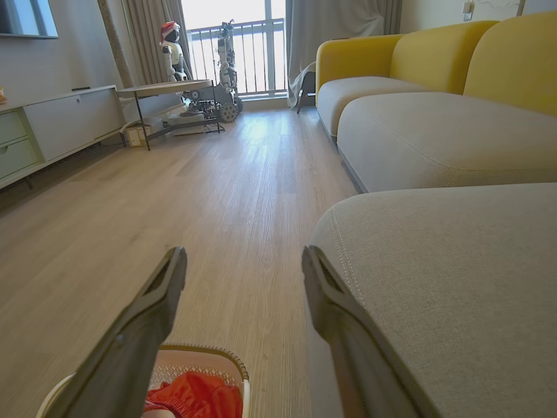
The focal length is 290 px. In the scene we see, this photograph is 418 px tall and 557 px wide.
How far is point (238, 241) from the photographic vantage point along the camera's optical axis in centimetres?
101.8

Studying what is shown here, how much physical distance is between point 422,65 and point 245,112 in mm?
2119

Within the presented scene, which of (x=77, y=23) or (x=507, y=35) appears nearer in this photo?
(x=507, y=35)

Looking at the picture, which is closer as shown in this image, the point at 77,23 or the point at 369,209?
the point at 369,209

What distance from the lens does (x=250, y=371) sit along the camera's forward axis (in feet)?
1.927

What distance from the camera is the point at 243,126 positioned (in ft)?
9.271

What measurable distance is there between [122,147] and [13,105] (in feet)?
3.693

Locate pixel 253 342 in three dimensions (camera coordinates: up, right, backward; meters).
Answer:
(-0.302, -0.058, -0.647)

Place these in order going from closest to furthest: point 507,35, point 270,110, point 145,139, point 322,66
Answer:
point 507,35
point 145,139
point 322,66
point 270,110

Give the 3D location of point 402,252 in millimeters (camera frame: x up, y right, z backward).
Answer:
(-52, 146, -365)

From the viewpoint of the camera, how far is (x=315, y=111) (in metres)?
3.183

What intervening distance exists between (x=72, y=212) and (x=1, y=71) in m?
1.198

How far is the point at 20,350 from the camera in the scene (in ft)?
2.030

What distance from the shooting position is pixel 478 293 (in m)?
0.291

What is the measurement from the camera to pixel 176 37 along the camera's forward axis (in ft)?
9.055

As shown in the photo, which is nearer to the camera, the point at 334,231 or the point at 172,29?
the point at 334,231

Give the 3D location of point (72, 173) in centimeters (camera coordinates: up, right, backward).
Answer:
(25.2, -144.2, -184.3)

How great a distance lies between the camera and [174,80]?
281.9 centimetres

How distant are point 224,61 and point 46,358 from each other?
2999 mm

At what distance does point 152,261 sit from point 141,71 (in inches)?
117.77

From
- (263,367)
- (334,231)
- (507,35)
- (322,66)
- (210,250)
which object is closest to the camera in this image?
(334,231)

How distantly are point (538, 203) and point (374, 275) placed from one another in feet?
0.909

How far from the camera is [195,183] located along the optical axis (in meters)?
1.550
